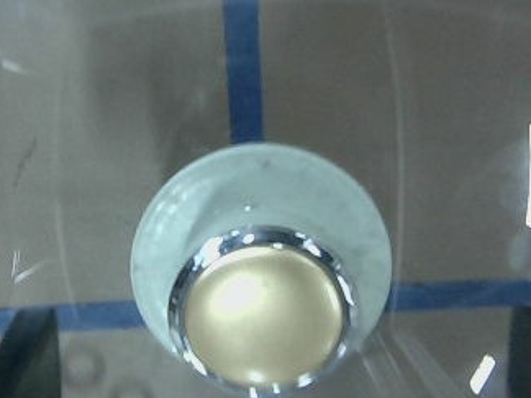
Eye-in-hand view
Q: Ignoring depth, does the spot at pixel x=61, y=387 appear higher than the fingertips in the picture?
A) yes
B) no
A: B
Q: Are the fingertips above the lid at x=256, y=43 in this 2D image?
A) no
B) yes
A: A
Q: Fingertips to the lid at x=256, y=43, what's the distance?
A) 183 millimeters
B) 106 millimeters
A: B
